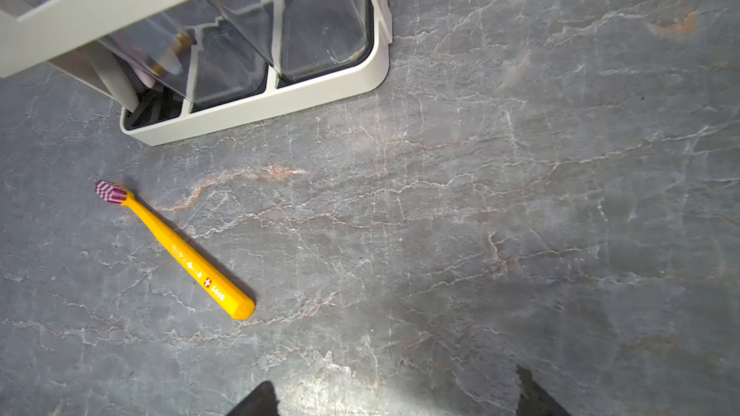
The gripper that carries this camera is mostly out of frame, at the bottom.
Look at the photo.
(1) With 0.2 m more along my pointing direction, would I still be short of the yellow toothbrush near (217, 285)? (Y/N)
Solution: N
(2) Does reaching the yellow toothbrush mean moving the hand left or right?
Solution: Left
